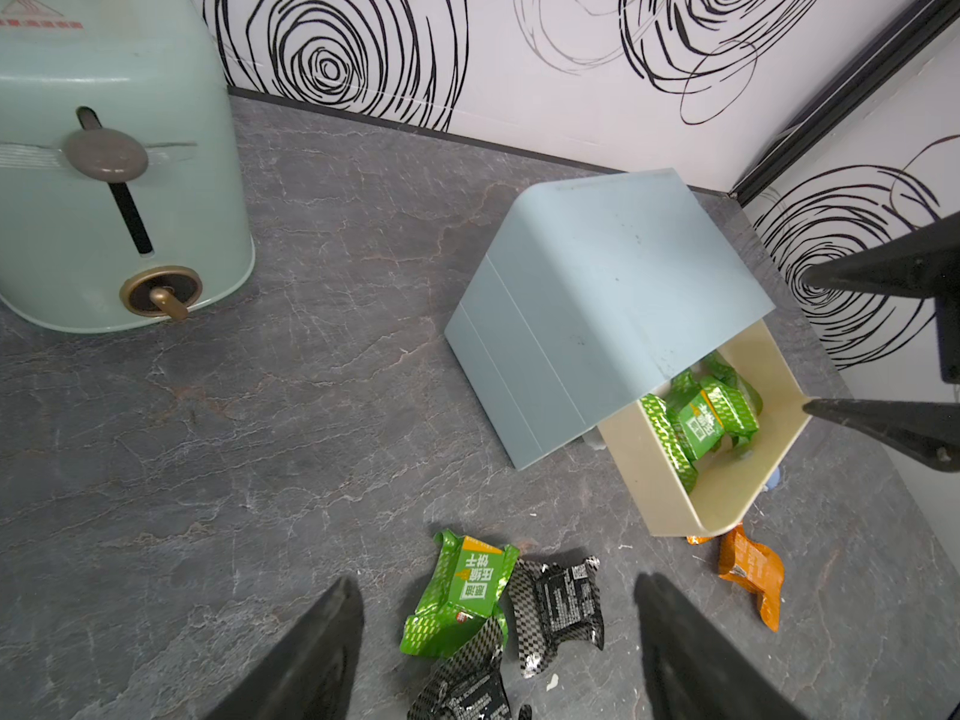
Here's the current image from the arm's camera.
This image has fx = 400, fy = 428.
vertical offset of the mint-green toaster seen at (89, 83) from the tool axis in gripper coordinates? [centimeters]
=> Up 10.8 centimeters
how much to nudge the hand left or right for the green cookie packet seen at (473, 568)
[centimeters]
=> Left 1.7 centimeters
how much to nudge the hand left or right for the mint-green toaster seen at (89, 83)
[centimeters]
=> Left 15.9 centimeters
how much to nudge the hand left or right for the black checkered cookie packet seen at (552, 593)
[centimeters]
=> Right 3.9 centimeters
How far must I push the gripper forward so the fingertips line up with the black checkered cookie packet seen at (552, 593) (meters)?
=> Approximately 0.126 meters
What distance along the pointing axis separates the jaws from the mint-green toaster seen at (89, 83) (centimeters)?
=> Approximately 12.3 centimeters
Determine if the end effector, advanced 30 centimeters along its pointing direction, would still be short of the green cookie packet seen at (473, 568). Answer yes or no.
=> No
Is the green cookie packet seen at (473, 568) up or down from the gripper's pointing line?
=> Down
